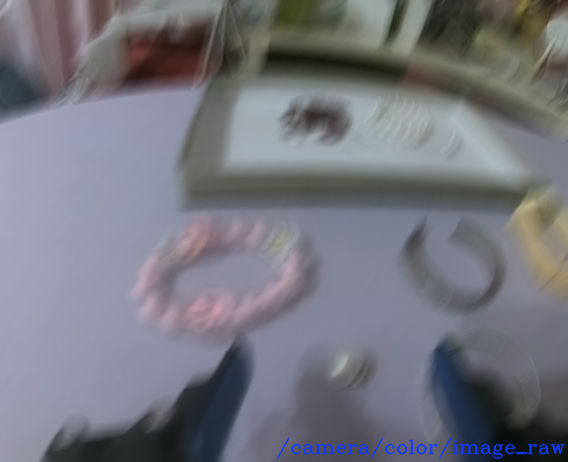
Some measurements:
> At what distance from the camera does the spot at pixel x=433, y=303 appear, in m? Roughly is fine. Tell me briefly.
About 0.17 m from the camera.
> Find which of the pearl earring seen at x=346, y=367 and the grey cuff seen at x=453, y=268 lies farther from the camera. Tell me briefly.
The grey cuff is further away.
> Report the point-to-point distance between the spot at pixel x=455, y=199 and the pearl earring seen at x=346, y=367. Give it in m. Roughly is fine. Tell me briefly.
That's roughly 0.17 m.
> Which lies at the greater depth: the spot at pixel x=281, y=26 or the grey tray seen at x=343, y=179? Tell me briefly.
The spot at pixel x=281, y=26 is the farther one.
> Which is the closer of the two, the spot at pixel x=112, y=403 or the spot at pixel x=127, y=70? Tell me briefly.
The spot at pixel x=112, y=403, I think.
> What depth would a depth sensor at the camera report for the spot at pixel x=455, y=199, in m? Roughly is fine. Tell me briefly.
It's roughly 0.24 m from the lens.
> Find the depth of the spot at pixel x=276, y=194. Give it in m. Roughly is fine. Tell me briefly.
Estimated at 0.22 m.
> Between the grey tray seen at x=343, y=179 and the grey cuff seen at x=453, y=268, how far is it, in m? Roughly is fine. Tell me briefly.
0.09 m or so.
